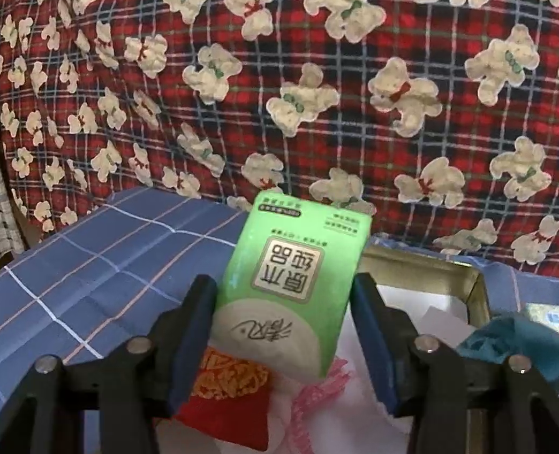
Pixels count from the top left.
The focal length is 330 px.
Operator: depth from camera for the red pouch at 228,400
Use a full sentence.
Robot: The red pouch at 228,400 appears at a camera distance of 5.5 inches.
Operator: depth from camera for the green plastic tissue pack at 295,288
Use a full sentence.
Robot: The green plastic tissue pack at 295,288 appears at a camera distance of 4.5 inches.
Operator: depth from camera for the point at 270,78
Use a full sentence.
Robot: The point at 270,78 appears at a camera distance of 12.4 inches.
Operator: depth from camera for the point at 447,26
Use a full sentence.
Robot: The point at 447,26 appears at a camera distance of 8.6 inches.
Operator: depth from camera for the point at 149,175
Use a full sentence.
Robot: The point at 149,175 appears at a camera distance of 19.8 inches.
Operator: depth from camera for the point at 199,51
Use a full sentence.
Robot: The point at 199,51 appears at a camera distance of 12.7 inches.
